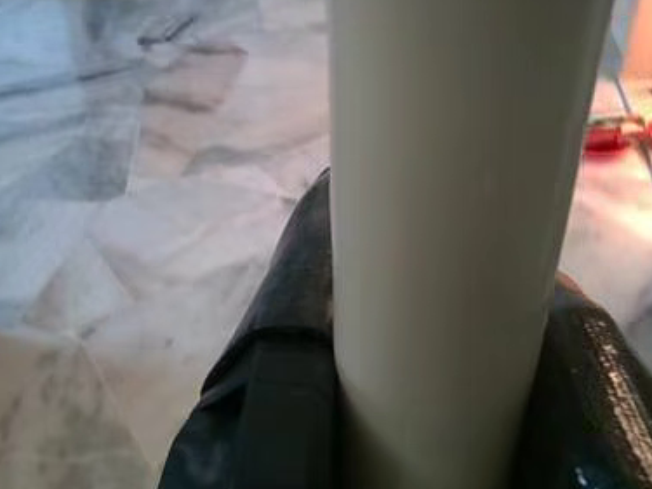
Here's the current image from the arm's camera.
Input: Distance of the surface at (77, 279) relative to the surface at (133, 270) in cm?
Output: ~9.2cm
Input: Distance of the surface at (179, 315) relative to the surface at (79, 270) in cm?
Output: ~22.6cm
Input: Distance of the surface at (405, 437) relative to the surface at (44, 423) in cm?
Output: ~101.3cm
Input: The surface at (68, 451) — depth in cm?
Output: ~93.7cm
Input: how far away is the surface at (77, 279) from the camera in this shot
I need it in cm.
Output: ~120.9cm
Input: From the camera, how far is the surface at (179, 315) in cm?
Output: ~112.6cm
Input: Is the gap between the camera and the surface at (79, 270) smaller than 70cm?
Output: no
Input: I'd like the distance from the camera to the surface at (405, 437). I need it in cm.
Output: ~6.6cm
